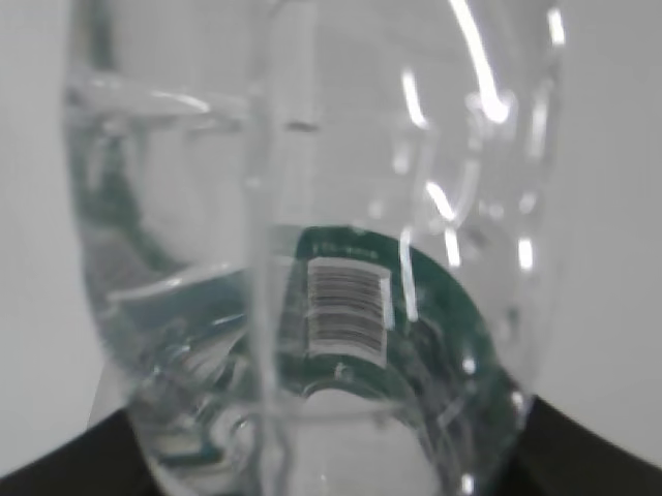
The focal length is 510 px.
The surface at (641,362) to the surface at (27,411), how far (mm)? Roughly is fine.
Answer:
~396 millimetres
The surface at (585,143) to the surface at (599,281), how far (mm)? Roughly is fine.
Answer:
~82 millimetres
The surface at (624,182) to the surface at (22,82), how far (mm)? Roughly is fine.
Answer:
~390 millimetres
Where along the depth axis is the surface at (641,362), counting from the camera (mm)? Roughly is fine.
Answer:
~287 millimetres
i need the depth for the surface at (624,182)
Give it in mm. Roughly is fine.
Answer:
~293 millimetres
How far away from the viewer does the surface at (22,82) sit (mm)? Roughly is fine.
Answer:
~350 millimetres
